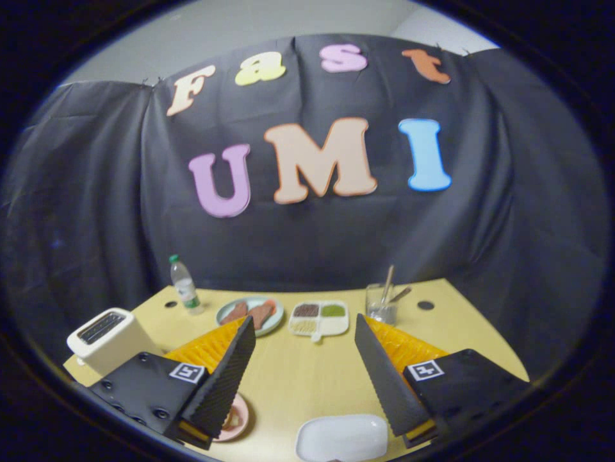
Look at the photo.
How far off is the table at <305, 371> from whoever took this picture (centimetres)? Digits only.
34.3
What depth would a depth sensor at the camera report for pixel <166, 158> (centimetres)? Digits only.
79.4
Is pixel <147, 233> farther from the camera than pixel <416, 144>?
yes
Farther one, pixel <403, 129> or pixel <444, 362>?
pixel <403, 129>
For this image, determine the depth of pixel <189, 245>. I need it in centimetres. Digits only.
85.0
